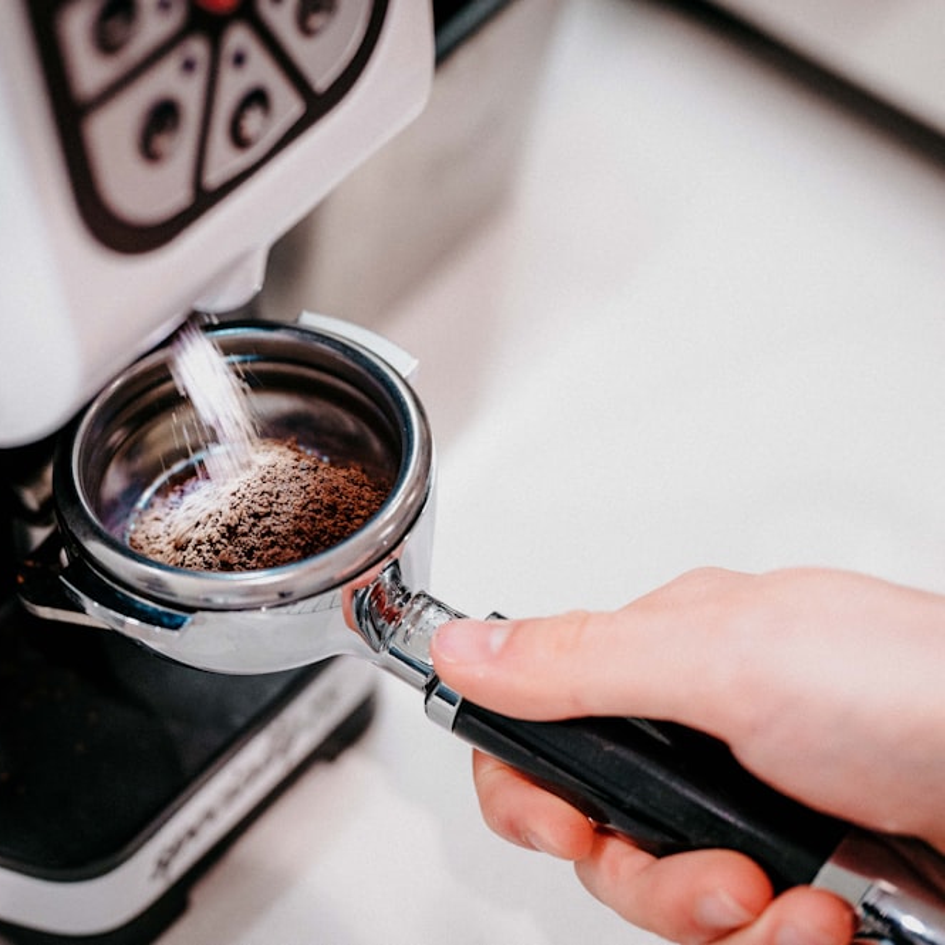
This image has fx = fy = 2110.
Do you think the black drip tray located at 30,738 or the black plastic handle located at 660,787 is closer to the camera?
The black plastic handle.

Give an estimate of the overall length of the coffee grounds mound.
2 in.

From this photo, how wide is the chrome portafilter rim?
3 in.

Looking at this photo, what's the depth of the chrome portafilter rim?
17 in.

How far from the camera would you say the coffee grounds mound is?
16 in.

